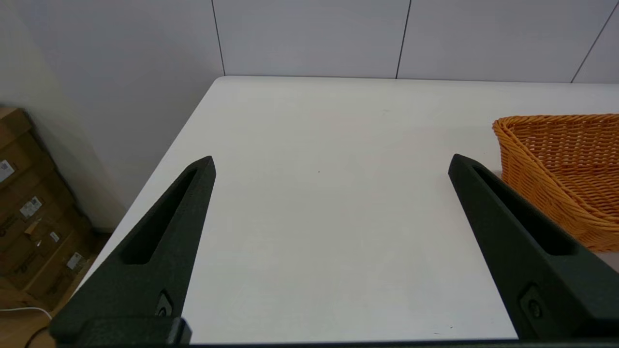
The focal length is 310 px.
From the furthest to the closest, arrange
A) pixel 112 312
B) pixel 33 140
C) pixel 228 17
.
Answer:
pixel 33 140 > pixel 228 17 > pixel 112 312

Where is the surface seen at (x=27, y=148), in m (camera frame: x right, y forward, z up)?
(-0.702, 0.756, 0.074)

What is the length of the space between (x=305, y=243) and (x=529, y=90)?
2.213 ft

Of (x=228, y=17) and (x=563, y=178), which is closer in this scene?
(x=563, y=178)

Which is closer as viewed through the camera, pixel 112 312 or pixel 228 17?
pixel 112 312

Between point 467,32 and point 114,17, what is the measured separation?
729mm

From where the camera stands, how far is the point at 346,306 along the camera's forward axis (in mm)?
306

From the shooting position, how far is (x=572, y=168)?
45.2cm

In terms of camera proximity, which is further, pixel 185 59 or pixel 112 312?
pixel 185 59

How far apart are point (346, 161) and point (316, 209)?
115 millimetres

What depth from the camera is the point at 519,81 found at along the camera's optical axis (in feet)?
2.432

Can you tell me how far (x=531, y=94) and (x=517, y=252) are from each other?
775mm

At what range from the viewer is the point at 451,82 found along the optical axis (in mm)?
724

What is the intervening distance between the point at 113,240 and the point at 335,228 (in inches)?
10.04

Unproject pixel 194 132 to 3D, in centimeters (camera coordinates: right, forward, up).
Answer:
(-20.3, 52.7, 7.7)

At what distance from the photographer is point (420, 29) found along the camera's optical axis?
0.657m

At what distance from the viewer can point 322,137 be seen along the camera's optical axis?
52.8cm

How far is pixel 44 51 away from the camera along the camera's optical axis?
0.656 meters

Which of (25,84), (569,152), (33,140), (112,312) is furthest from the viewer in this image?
(33,140)

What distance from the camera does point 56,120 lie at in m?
0.759

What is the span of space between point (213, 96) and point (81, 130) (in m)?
0.415

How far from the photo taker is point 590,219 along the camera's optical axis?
0.903ft

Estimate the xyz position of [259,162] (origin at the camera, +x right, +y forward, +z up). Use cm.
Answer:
(-8.2, 47.3, 2.4)
